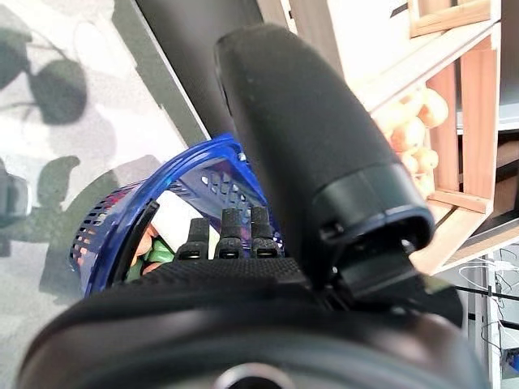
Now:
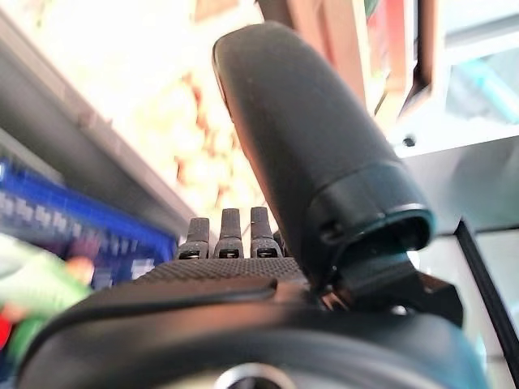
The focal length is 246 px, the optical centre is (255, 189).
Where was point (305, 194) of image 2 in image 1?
on the gripper
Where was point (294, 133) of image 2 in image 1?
on the gripper
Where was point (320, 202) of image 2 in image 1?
on the gripper
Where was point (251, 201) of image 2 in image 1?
hidden
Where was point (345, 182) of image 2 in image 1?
on the gripper
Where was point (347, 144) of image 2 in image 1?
on the gripper
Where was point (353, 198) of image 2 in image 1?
on the gripper
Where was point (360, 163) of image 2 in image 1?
on the gripper
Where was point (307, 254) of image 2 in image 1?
on the gripper
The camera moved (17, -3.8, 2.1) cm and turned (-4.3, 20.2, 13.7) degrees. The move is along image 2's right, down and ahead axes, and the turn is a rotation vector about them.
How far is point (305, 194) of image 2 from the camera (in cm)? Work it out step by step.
Match in image 1: it moves with the camera, so can't triangulate
Depth ≈ 5.7 cm
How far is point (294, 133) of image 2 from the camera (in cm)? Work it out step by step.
Match in image 1: it moves with the camera, so can't triangulate
Depth ≈ 6.1 cm
